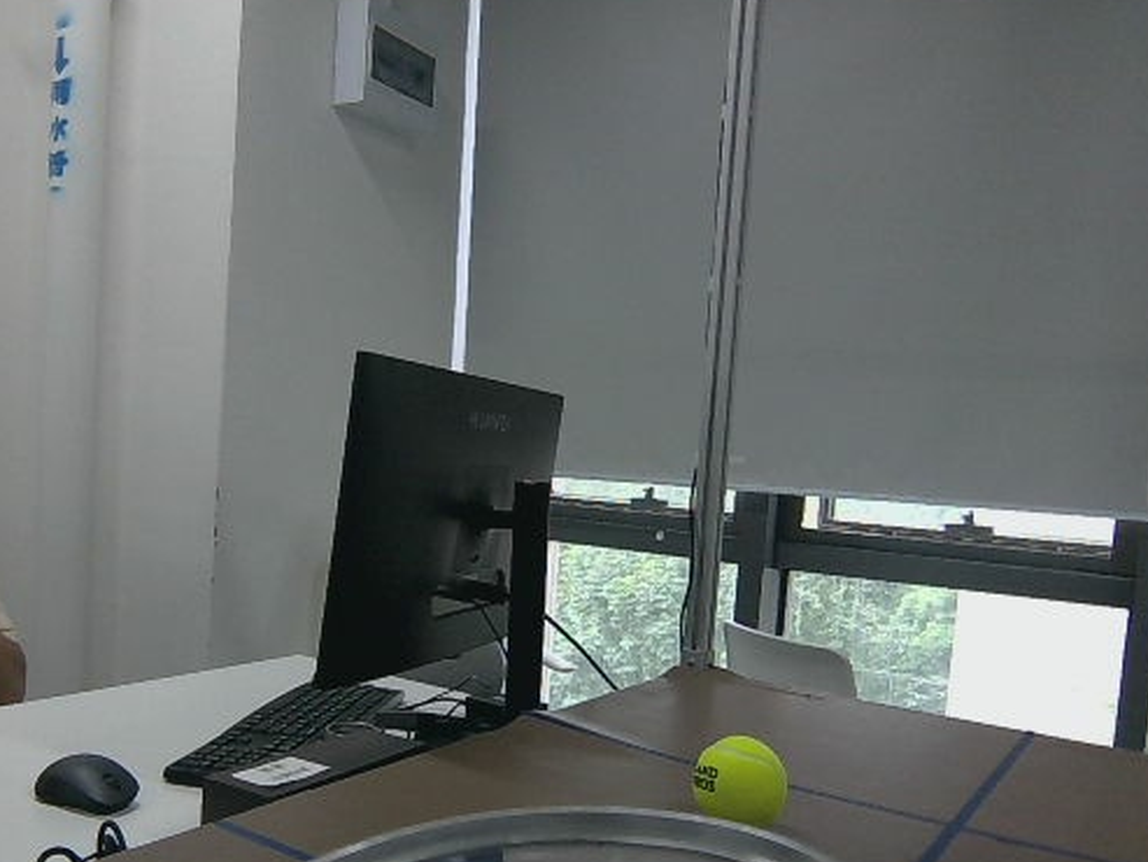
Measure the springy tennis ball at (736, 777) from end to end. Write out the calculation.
True span ≈ 6.5 cm
Edges: (694, 769), (785, 787)
Span in the image = √((785 − 694)² + (787 − 769)²) = 93 px
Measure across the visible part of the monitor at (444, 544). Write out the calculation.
True span ≈ 31.3 cm
Edges: (430, 661), (467, 372)
Span in the image = √((467 − 430)² + (661 − 372)²) = 291 px
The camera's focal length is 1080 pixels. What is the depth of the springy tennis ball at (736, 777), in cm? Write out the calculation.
Depth = focal length × true span / span in the image = 1080 × 6.5 / 93 = 75.5 cm
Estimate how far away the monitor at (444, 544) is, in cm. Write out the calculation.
Depth = focal length × true span / span in the image = 1080 × 31.3 / 291 = 116.2 cm
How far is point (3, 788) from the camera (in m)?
1.06
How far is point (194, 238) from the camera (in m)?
2.34
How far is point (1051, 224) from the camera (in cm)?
226.0
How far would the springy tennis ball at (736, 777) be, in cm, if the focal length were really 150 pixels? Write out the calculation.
Depth = focal length × true span / span in the image = 150 × 6.5 / 93 = 10.5 cm
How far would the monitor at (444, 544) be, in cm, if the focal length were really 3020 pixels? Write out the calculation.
Depth = focal length × true span / span in the image = 3020 × 31.3 / 291 = 324.8 cm
